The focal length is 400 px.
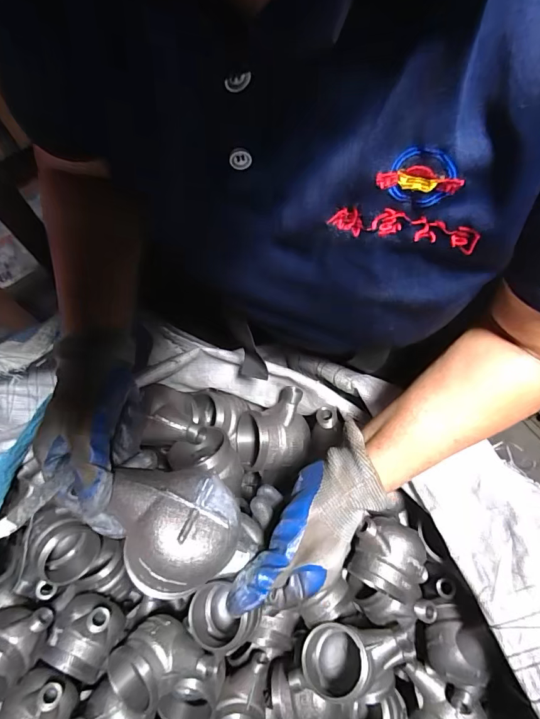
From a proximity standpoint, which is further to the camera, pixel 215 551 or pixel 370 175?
pixel 215 551

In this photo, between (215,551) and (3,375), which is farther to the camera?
(3,375)

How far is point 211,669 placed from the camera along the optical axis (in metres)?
0.466

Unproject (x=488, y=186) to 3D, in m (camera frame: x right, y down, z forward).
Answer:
(0.089, -0.070, 0.164)

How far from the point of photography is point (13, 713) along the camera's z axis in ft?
1.543

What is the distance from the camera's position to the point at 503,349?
0.293 m

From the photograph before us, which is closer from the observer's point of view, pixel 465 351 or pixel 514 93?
pixel 514 93

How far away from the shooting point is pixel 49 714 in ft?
1.552

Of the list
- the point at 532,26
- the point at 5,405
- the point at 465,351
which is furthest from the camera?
the point at 5,405

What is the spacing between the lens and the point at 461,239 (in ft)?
0.616

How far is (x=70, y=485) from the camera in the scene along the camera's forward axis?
0.304 meters

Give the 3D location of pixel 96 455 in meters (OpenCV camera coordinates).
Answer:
(-0.124, 0.069, 0.290)

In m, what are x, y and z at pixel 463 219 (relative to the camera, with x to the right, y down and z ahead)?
(0.086, -0.062, 0.180)

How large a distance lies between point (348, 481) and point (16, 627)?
1.663ft

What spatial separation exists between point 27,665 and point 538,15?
743 millimetres

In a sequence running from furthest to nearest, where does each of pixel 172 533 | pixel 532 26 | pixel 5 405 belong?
1. pixel 5 405
2. pixel 172 533
3. pixel 532 26

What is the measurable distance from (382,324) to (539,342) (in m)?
0.106

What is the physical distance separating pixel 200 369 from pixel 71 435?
0.285m

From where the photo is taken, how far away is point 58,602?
564mm

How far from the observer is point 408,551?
47.7 cm

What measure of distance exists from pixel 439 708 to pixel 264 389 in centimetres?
48.1

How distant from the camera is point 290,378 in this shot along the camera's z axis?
0.519 m

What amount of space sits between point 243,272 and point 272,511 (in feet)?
0.648
